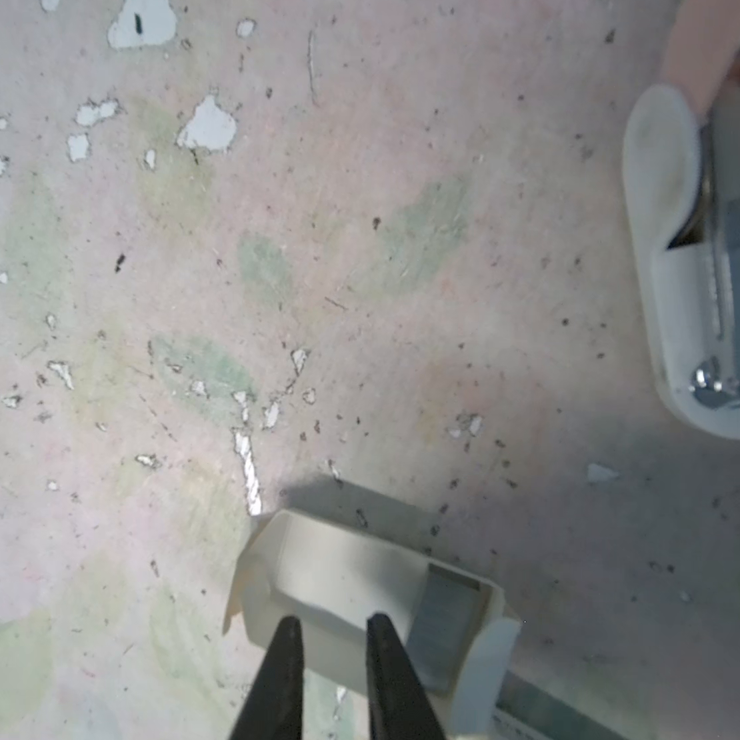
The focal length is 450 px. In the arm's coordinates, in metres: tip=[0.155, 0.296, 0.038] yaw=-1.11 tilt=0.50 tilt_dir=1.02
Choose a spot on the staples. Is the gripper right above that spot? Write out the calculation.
Staples: at (446, 615)
Spot straight below the gripper: (349, 583)
Error right in the image ≈ 0.025 m
Error up in the image ≈ -0.004 m
Image right, in the arm's axes = (cos(yaw), sin(yaw)) = (cos(-1.11), sin(-1.11)) = (0.445, -0.896)
Image up, in the arm's axes = (-sin(yaw), cos(yaw)) = (0.896, 0.445)
Move = error right × image right + error up × image up = 0.025 × (0.445, -0.896) + (-0.004) × (0.896, 0.445) = (0.008, -0.024) m
Target = tip + move = (0.155, 0.296) + (0.008, -0.024) = (0.163, 0.272) m
Length of the move = √(0.008² + (-0.024)²) = 0.025 m
Lined up (within 0.02 m)? 0.025 ≥ 0.02, so no
